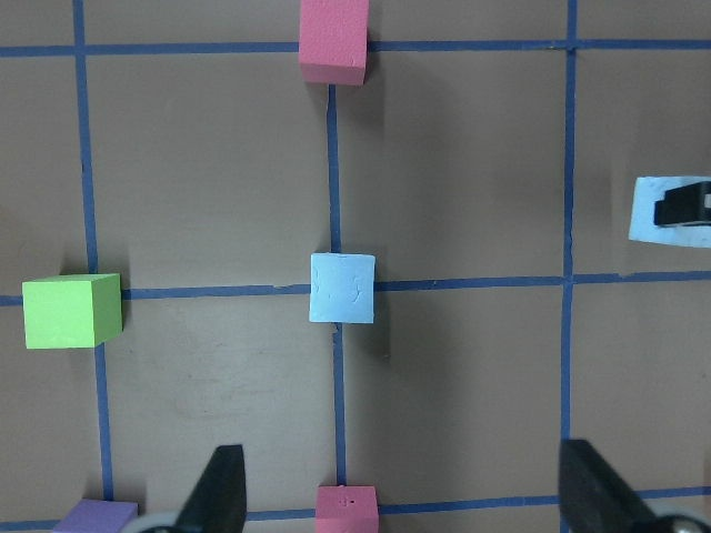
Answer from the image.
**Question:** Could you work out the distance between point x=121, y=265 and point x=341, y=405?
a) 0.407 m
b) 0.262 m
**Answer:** b

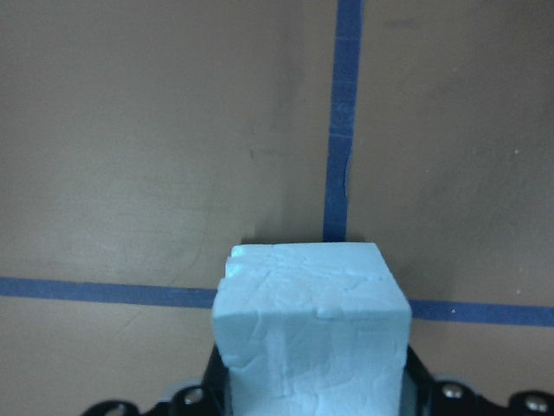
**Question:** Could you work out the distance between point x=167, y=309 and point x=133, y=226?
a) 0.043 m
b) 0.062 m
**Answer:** a

